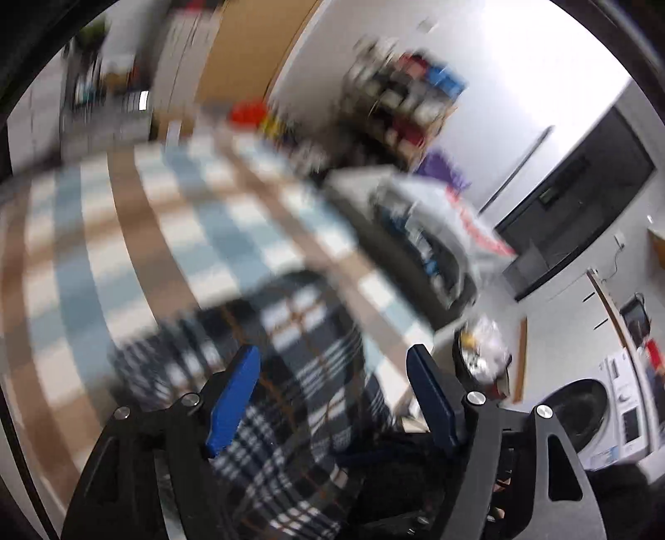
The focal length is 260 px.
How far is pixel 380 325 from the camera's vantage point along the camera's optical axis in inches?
17.21

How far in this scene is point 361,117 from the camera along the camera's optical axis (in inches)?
46.86

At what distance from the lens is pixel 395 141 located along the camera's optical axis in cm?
114.9

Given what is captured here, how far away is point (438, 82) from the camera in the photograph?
0.88m

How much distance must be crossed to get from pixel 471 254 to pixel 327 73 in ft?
5.49

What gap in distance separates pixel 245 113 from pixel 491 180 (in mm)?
1490

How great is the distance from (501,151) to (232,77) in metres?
1.80

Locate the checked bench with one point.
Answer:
(124, 231)

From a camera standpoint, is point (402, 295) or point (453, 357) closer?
point (402, 295)

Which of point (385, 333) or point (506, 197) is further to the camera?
point (506, 197)

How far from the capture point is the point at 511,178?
1032 mm

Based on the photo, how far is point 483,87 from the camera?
0.89 meters

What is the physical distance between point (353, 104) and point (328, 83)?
43.4 centimetres

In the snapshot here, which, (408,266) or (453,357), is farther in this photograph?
(453,357)

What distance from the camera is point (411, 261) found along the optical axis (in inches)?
18.90

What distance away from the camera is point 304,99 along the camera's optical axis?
4.964 ft

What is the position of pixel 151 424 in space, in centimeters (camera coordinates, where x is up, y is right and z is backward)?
(-4.8, -6.1, -6.0)

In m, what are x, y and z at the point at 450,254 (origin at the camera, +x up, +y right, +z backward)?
(0.057, 0.224, -0.454)
